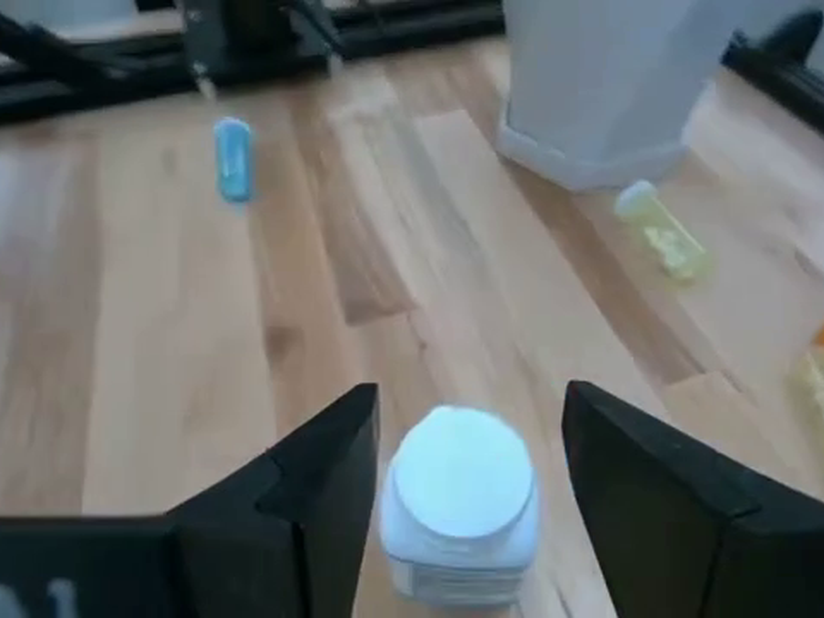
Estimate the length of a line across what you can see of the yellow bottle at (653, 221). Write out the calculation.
Real size ~ 6.4 cm
Edge pixels: (625, 189), (698, 273)
Apparent size = sqrt((698 - 625)**2 + (273 - 189)**2) = 111 px
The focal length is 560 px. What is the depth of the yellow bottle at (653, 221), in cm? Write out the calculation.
Distance = focal length * real size / apparent size = 560 * 6.4 / 111 = 32.3 cm
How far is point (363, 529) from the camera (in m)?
0.091
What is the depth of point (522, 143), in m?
0.368
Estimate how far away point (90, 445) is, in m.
0.259
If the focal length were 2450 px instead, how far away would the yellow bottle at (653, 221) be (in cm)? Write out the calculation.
Distance = focal length * real size / apparent size = 2450 * 6.4 / 111 = 141.3 cm
